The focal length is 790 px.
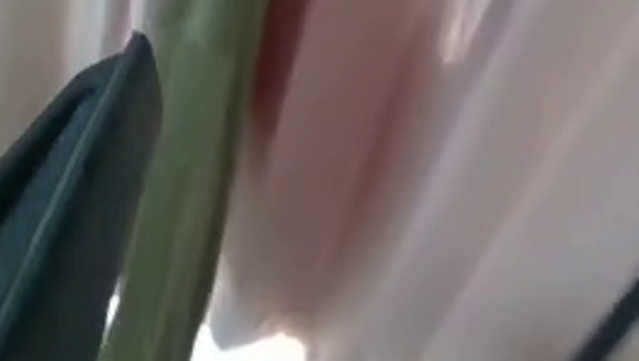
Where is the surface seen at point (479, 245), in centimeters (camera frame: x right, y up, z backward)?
(19.0, -7.5, -93.3)

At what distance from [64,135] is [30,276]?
0.029 meters

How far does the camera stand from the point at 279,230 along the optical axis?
1050mm

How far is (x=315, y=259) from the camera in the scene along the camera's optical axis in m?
1.063

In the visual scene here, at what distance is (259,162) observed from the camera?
0.981 metres

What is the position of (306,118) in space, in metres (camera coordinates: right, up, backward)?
(-0.013, 0.071, -0.903)

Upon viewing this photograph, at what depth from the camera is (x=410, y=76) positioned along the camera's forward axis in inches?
31.88

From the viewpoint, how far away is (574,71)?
735 mm

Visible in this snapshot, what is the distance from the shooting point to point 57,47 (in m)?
0.960

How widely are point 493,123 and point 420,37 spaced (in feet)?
0.397

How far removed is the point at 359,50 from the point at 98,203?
707mm

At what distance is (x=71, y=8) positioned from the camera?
0.905 meters

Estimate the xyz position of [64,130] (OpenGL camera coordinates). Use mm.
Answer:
(-39, 8, -126)

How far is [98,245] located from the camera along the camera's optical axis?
0.125m

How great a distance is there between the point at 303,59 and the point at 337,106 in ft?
0.214

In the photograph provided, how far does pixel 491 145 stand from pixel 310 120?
205 millimetres

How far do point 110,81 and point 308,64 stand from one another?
2.371 ft

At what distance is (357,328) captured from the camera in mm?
1135
